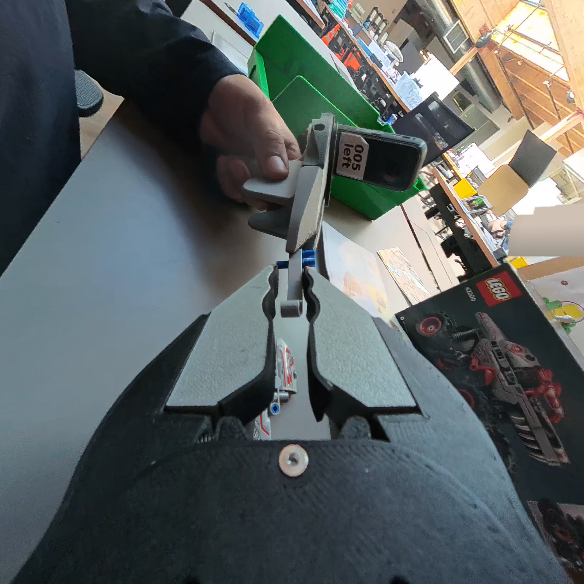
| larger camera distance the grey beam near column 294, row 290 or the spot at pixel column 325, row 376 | the grey beam near column 294, row 290 |
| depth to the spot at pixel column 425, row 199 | 459 centimetres |
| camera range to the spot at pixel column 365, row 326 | 9 centimetres |
